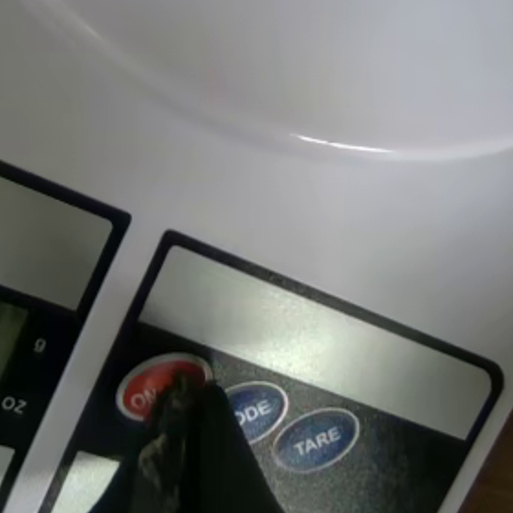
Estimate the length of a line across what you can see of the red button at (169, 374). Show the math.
Actual size ≈ 1.5 cm
Edge pixels: (117, 407), (199, 357)
Size in the image = √((199 - 117)² + (407 - 357)²) = 96 px
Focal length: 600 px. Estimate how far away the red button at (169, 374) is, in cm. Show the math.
Distance = focal length · actual size / size in the image = 600 · 1.5 / 96 = 9.4 cm
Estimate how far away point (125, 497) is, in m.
0.062
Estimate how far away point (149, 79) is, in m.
0.080
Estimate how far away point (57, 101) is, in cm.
8.5
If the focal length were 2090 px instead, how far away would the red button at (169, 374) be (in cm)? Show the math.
Distance = focal length · actual size / size in the image = 2090 · 1.5 / 96 = 32.7 cm
